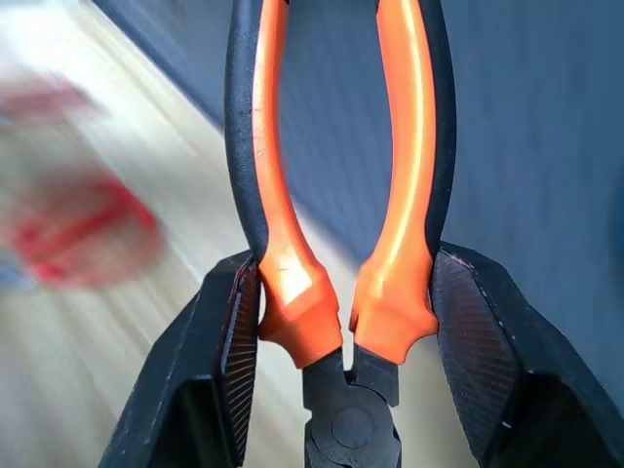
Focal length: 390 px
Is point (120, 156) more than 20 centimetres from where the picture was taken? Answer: yes
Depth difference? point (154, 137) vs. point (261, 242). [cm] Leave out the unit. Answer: 28.2
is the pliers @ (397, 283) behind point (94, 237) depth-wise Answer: no
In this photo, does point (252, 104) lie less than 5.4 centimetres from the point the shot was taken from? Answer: no
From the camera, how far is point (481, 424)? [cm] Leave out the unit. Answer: 7.0
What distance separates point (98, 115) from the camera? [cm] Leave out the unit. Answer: 36.6
